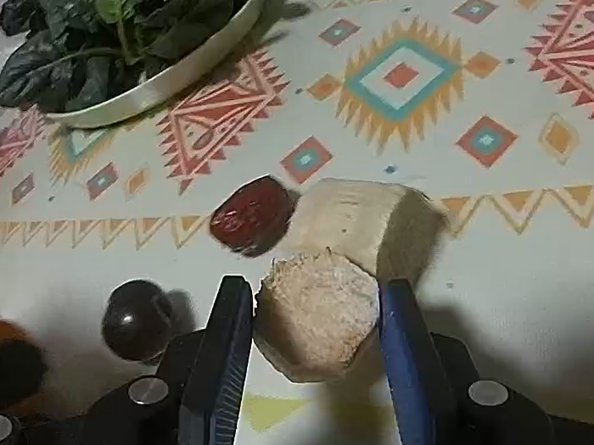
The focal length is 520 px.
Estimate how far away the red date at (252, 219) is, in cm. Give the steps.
Physical span ≈ 2.9 cm
Edge pixels: (225, 247), (284, 187)
Span in the image = √((284 - 225)² + (247 - 187)²) = 84 px
Distance from the camera = focal length · physical span / span in the image = 520 · 2.9 / 84 = 18.0 cm
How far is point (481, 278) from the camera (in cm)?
14.6
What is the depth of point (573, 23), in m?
0.207
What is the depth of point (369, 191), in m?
0.148
